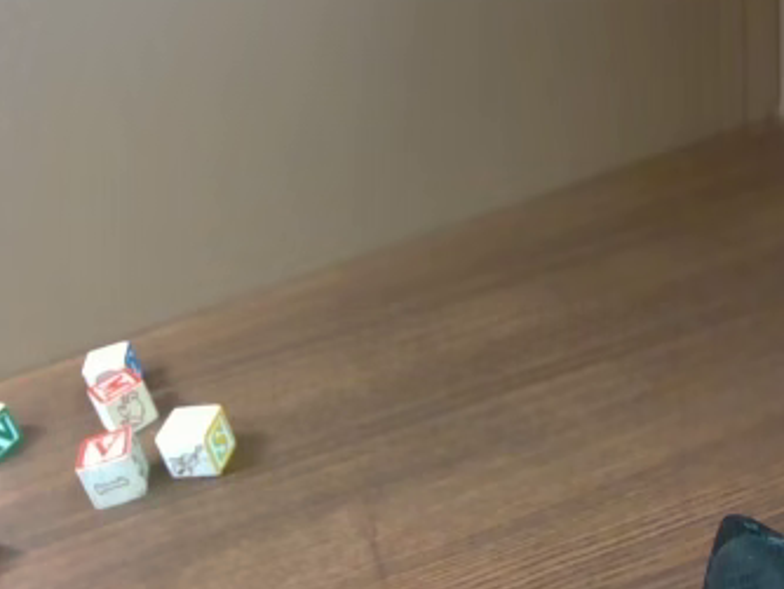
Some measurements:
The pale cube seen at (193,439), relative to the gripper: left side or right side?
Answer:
In this image, the pale cube seen at (193,439) sits on the gripper's left.
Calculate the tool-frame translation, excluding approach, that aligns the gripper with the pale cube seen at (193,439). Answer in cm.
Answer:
Aligning the claw with the pale cube seen at (193,439) in the gripper's frame takes 8.3 cm left and 18.9 cm down.
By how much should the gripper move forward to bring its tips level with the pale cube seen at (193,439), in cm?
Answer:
Depth-wise, along the approach, the pale cube seen at (193,439) lies in front of the fingers by 27.5 cm.
